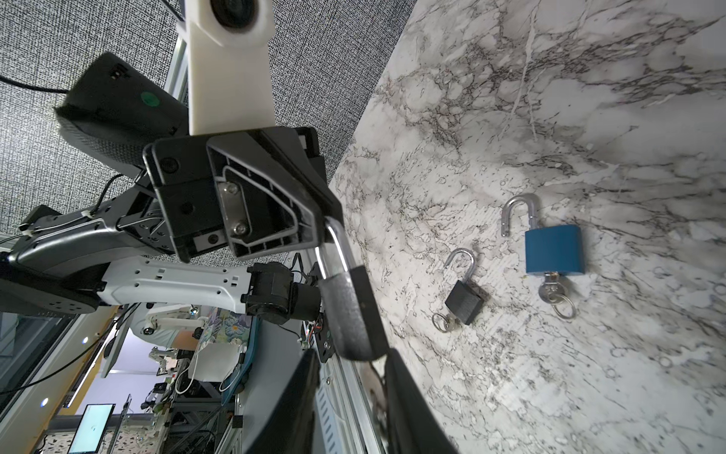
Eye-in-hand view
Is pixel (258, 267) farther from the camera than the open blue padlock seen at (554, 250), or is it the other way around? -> Pixel (258, 267).
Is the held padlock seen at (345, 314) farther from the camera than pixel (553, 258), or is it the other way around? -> Pixel (553, 258).
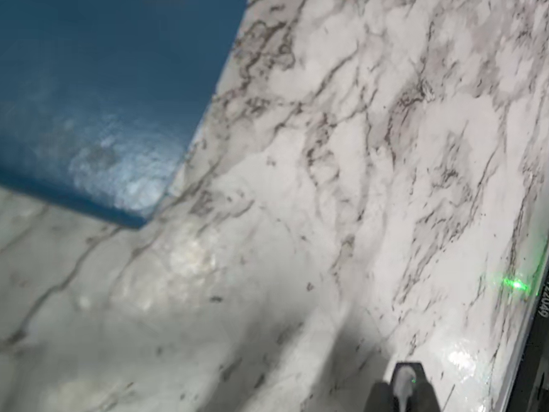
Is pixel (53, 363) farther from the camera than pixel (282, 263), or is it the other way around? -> Pixel (282, 263).
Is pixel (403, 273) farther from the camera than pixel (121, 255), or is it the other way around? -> Pixel (403, 273).
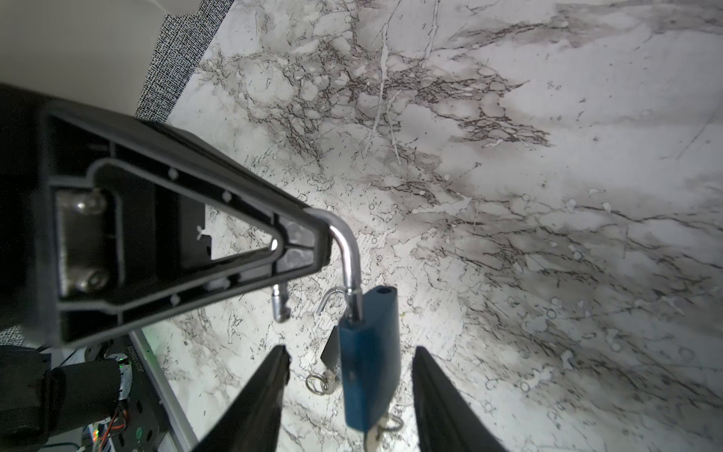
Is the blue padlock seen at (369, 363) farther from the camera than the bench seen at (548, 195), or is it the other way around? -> The bench.
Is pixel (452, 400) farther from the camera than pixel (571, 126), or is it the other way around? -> Pixel (571, 126).
